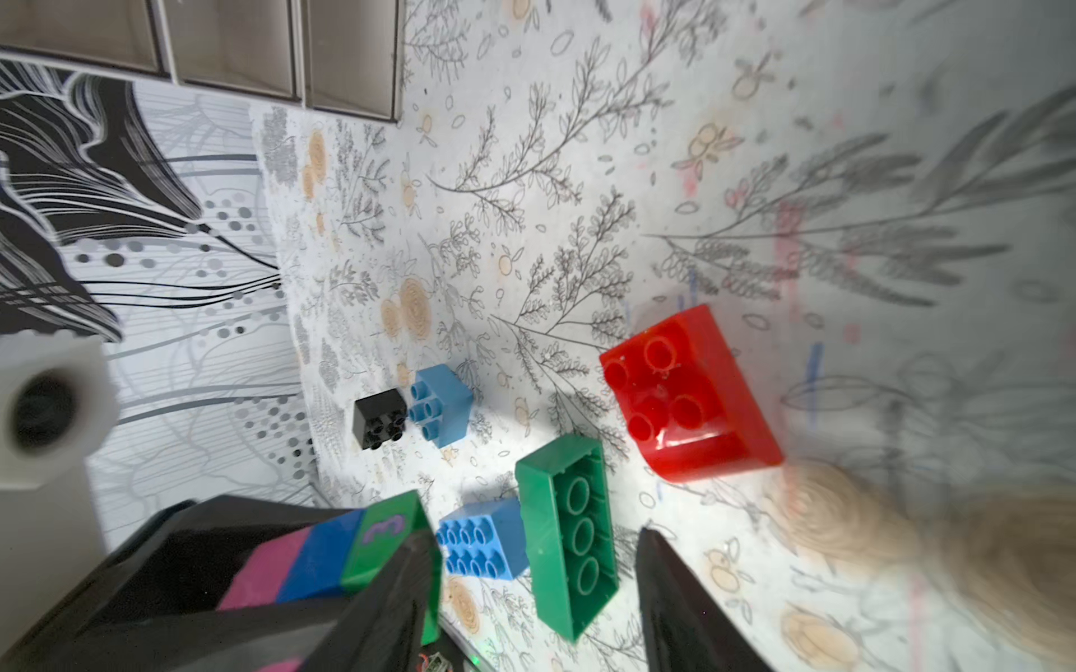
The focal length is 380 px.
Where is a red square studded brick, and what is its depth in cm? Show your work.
Position in the image: (687, 395)
Opposite edges: (632, 438), (745, 380)
Size in the image = √((745 - 632)² + (438 - 380)²) = 127 px
True size ≈ 3.5 cm
Distance = focal length × true size / size in the image = 380 × 3.5 / 127 = 10.5 cm
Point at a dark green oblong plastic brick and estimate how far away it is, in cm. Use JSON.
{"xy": [567, 524], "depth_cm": 14.3}
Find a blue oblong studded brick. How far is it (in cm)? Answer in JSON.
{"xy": [483, 537], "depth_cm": 19.0}
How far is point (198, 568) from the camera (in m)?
0.14
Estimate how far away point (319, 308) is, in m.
0.40
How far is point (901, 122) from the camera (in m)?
0.08
